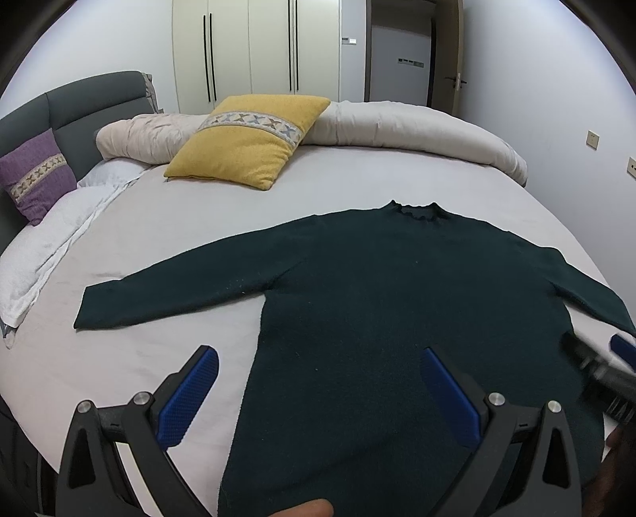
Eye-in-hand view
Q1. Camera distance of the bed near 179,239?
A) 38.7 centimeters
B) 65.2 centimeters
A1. A)

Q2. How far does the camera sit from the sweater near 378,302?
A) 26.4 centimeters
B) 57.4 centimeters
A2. A)

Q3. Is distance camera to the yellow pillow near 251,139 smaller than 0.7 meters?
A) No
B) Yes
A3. B)

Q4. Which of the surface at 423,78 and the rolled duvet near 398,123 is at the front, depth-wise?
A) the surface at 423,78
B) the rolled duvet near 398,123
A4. B)

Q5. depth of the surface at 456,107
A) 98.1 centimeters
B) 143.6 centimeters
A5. B)

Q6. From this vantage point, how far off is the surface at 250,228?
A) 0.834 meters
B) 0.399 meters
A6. B)

